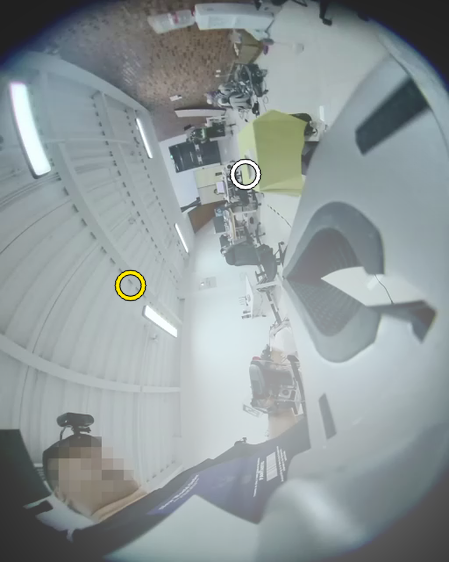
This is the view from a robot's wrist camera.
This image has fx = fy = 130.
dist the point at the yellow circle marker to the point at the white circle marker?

2.51m

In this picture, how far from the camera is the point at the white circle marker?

1.25m

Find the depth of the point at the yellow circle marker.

2.17m

